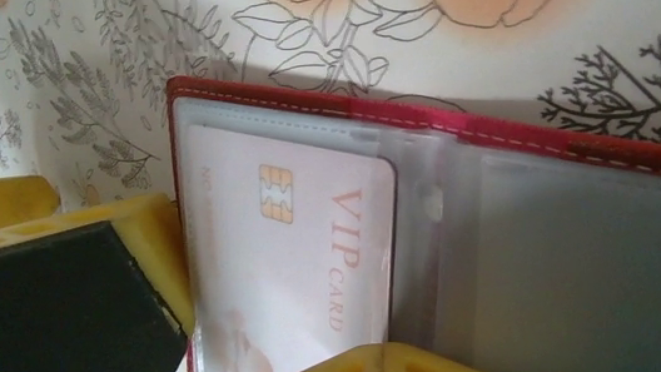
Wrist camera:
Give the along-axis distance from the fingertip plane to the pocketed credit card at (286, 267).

21 millimetres

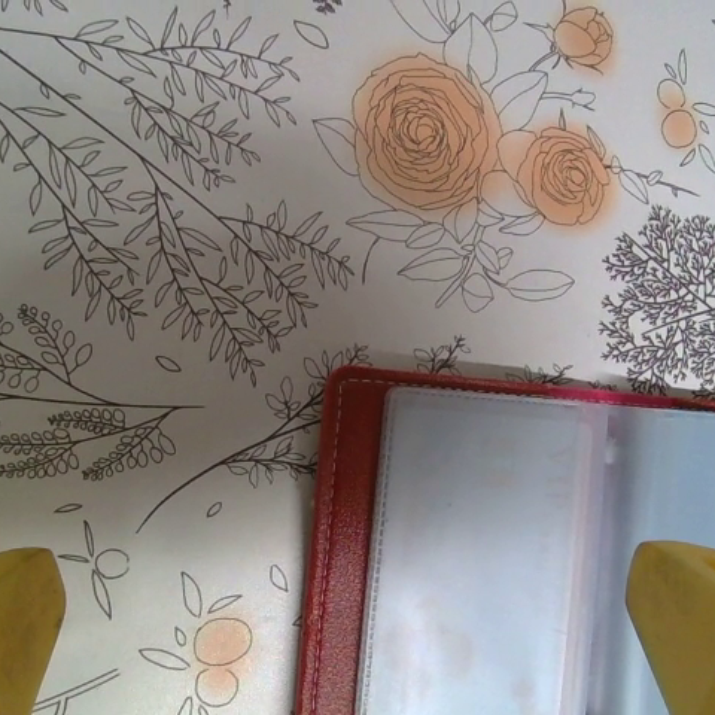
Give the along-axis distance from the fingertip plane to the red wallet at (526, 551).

39 millimetres

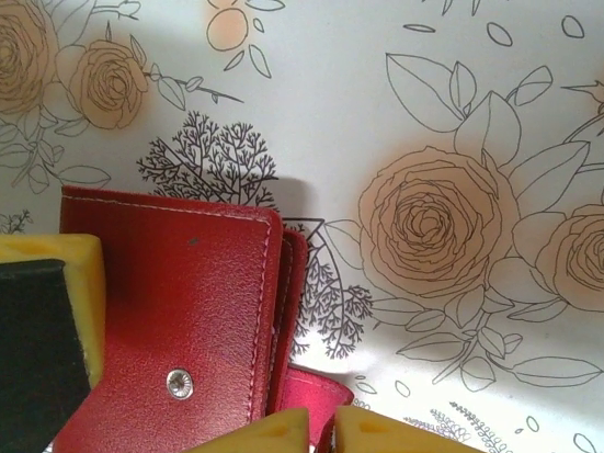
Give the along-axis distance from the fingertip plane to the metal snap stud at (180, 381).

26 millimetres

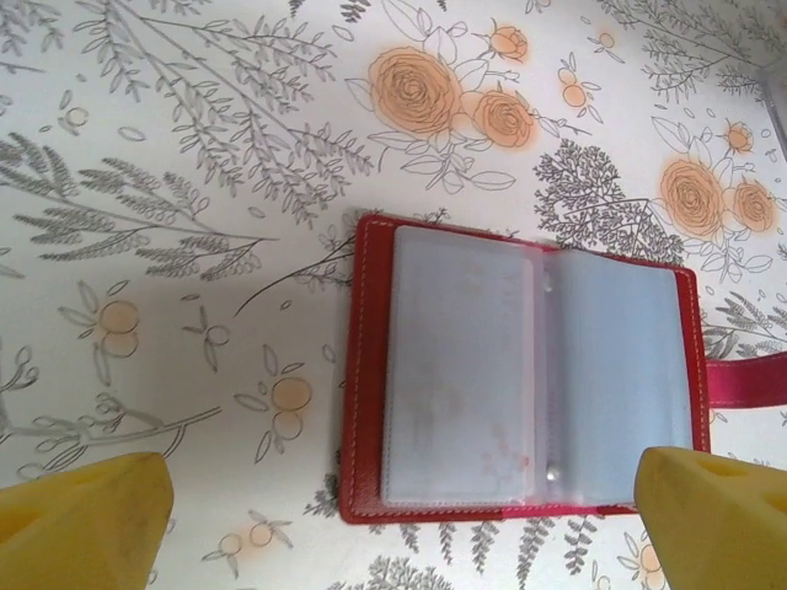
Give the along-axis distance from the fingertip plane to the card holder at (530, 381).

77 millimetres

